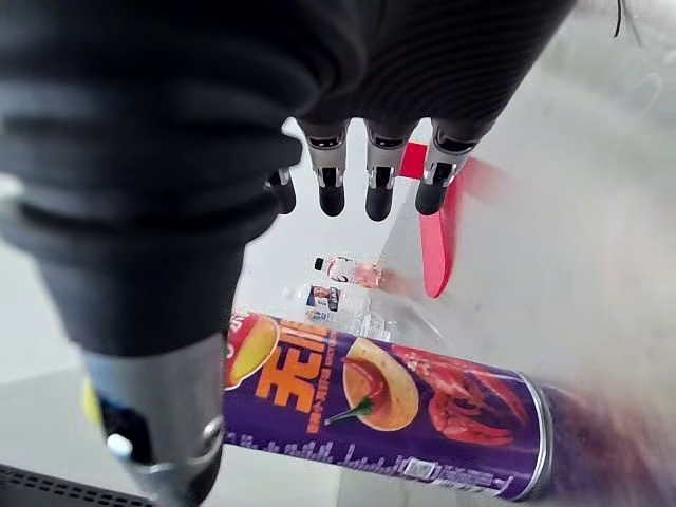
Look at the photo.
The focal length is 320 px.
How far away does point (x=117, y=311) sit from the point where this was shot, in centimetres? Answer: 5.3
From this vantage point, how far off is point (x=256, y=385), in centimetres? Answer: 13.8
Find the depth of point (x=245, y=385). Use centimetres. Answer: 13.7
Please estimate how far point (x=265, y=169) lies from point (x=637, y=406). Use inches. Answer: 7.2
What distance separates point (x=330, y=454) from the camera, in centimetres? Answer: 14.0
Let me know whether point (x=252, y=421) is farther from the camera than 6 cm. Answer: yes
